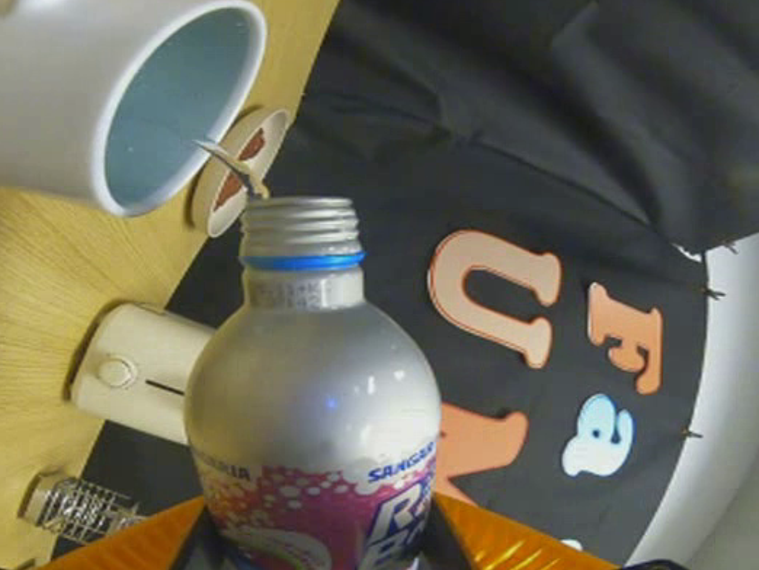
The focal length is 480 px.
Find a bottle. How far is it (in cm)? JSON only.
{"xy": [313, 388], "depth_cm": 9.7}
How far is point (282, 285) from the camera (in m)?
0.10
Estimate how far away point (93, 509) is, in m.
0.46
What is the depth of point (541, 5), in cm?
52.5
